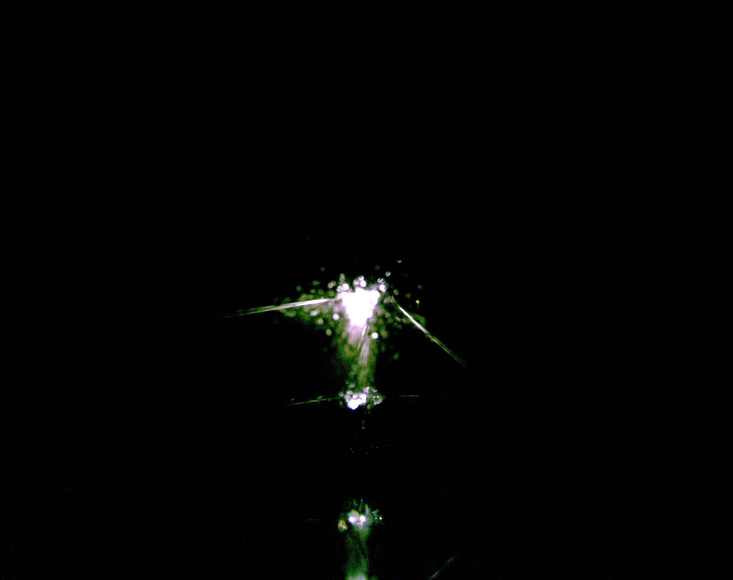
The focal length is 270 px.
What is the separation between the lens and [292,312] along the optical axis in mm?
19000

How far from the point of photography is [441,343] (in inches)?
293

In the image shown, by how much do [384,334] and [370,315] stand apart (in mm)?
7926

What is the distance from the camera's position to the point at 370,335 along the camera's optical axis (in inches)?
355

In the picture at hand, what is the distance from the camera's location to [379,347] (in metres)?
7.24

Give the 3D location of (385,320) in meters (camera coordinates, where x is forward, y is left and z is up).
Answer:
(13.81, -0.68, -1.59)

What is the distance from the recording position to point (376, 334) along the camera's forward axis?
933 cm

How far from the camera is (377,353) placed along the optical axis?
21.9ft

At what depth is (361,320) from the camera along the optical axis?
14.1 meters

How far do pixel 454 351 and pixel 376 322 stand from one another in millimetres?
7088

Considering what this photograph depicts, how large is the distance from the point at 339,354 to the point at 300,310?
14.8 metres

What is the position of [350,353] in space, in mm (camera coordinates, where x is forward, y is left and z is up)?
(6711, 514, -1579)

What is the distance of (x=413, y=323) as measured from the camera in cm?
1246

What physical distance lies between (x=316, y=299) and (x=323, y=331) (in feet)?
70.3

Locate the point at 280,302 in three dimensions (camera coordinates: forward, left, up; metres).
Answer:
(61.27, 20.23, -3.18)

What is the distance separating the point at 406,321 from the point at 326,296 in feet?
61.6

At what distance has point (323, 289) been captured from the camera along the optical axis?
102 ft
